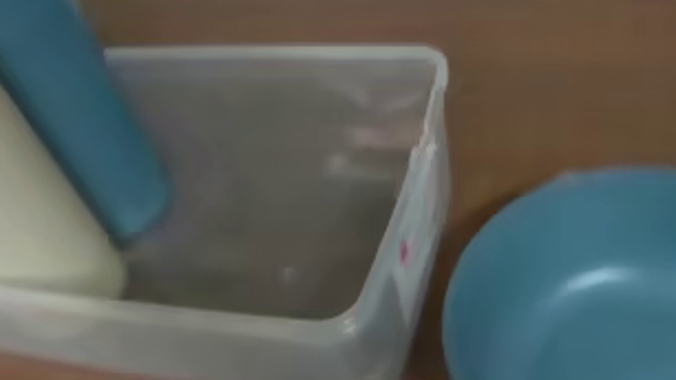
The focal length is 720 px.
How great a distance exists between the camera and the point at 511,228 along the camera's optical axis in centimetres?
34.6

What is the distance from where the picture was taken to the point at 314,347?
29.8 cm

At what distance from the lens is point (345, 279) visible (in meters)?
0.43

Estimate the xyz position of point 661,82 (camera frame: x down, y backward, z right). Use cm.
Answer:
(-7.3, -47.6, 22.1)

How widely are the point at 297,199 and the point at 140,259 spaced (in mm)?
111

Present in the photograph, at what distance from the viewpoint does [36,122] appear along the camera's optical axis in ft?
1.32

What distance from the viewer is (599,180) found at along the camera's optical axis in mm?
344

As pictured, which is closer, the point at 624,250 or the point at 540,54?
the point at 624,250

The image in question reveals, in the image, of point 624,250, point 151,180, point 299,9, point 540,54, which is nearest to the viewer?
point 624,250

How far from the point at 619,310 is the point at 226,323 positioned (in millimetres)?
201

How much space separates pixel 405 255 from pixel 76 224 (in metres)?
0.19

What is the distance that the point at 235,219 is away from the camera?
0.49 meters

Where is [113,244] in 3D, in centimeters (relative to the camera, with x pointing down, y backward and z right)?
(3.6, -48.9, -14.9)

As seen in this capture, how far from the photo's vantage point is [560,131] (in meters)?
0.47

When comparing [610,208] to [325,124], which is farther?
[325,124]

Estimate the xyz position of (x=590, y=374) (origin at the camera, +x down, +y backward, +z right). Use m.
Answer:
(0.091, -0.344, 0.125)

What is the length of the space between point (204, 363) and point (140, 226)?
0.15m

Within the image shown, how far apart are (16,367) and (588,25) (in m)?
0.46

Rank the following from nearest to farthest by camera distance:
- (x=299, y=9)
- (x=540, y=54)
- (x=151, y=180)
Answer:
(x=151, y=180) < (x=540, y=54) < (x=299, y=9)

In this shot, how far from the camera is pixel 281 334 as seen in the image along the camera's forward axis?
0.30 meters

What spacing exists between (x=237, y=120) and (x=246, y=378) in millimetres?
181

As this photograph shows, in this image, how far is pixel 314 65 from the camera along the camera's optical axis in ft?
1.38

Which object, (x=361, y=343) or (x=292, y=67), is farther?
(x=292, y=67)
